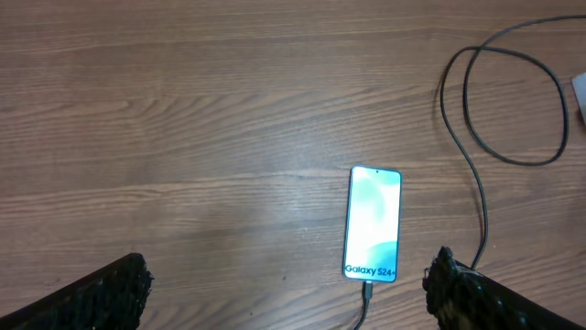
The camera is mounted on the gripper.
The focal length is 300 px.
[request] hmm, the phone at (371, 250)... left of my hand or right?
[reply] right
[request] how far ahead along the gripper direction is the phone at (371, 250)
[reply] about 25.0cm
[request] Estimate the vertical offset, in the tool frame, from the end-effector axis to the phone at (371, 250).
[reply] down by 21.7cm
